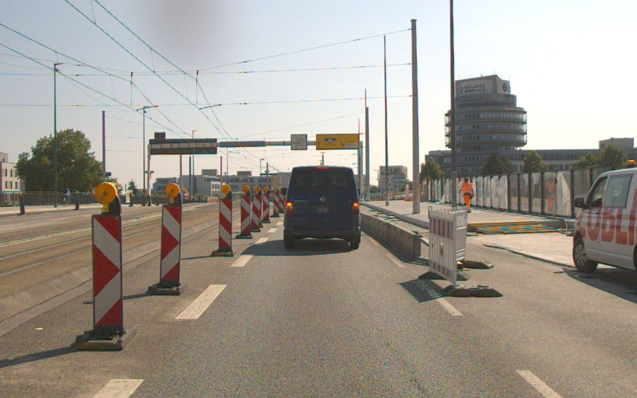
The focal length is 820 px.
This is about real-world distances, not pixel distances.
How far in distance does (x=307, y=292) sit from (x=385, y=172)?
49.1 m

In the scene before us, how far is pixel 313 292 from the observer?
1185 centimetres

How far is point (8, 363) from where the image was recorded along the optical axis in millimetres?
7145

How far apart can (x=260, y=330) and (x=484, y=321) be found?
2621 mm

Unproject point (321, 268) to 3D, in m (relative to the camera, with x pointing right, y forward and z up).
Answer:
(0.05, 15.23, -1.23)

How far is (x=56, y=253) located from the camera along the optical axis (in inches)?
663

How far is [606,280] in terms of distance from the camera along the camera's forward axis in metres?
13.6

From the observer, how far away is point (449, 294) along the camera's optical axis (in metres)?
11.6

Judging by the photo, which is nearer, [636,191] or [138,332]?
[138,332]

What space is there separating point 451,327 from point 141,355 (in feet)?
11.0

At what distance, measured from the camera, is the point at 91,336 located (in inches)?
309

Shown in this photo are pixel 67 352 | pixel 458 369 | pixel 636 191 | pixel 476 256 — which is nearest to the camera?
pixel 458 369

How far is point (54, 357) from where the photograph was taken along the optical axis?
732 centimetres

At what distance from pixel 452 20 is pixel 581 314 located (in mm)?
22999

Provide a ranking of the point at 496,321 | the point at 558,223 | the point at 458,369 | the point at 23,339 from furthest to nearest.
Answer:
the point at 558,223 → the point at 496,321 → the point at 23,339 → the point at 458,369

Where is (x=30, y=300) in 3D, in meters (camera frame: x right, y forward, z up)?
(-3.57, 10.24, -1.20)

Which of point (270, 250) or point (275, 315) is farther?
point (270, 250)

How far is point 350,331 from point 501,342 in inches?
61.6

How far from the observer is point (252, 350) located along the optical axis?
25.2 ft

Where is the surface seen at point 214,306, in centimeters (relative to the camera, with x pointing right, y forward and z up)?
(-132, 1042, -130)

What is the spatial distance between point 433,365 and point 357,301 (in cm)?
390

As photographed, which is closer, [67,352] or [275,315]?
[67,352]

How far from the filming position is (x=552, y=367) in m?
7.00
